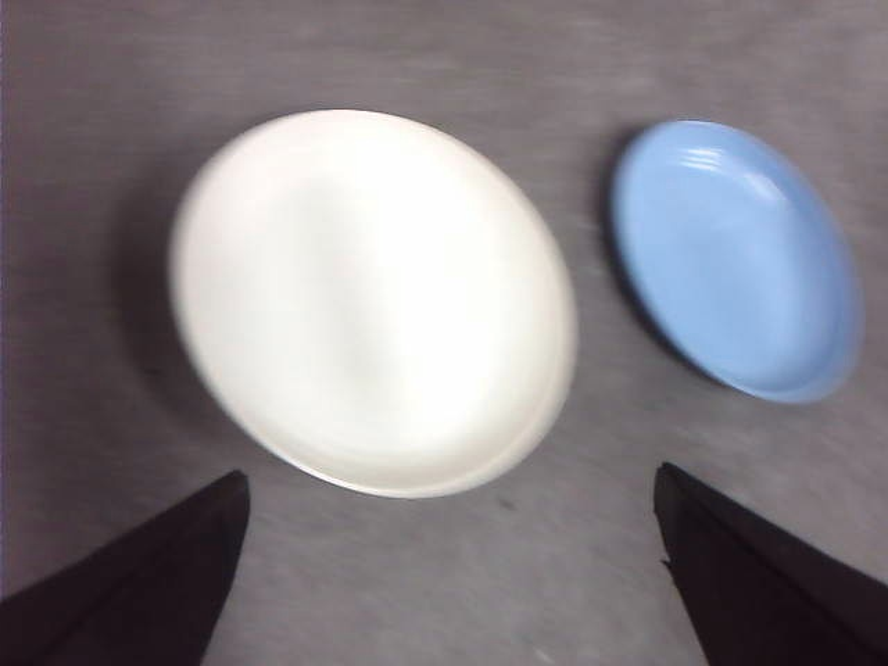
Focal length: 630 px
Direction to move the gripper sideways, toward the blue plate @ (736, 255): right.
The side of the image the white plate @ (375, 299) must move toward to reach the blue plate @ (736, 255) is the right.
